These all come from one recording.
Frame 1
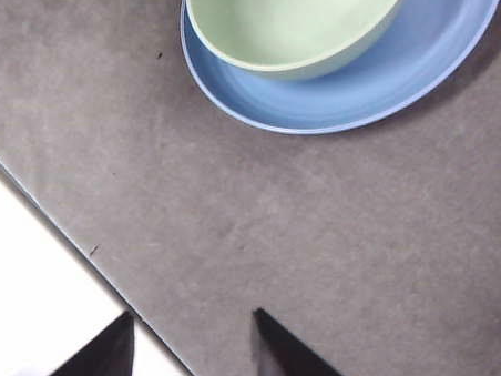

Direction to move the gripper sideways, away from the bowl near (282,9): left.
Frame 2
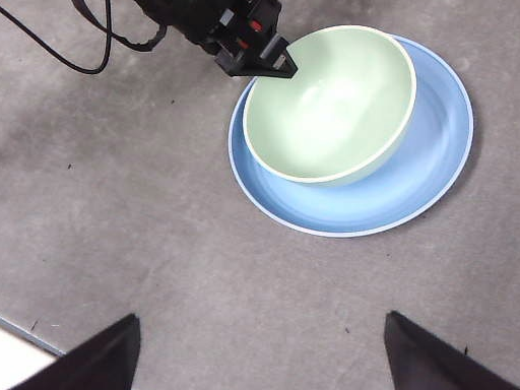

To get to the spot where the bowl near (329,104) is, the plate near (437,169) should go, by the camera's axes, 8 cm to the left, 6 cm up and 4 cm forward.
